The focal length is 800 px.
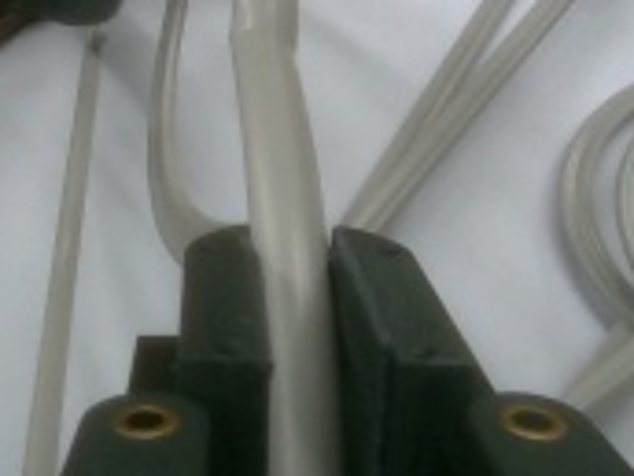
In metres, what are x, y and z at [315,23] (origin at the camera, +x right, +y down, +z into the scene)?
(-0.002, -0.092, 0.347)

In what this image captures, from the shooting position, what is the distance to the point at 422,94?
0.312m

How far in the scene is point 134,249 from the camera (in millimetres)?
281

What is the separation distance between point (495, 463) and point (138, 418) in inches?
1.12

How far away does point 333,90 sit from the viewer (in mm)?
321

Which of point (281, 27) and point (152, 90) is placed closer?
point (281, 27)

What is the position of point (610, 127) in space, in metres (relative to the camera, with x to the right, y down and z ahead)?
(0.099, -0.038, 0.289)

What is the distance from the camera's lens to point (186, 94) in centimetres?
32.8

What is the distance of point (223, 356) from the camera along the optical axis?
0.069m

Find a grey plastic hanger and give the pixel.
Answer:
[274,142]

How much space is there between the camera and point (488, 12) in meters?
0.336

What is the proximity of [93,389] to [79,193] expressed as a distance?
8.4cm

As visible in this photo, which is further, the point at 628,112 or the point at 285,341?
the point at 628,112

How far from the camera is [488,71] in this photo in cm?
31.6

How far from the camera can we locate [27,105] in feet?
1.093

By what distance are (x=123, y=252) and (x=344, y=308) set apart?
208 mm

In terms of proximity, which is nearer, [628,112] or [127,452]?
[127,452]

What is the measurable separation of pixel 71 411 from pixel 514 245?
150 mm
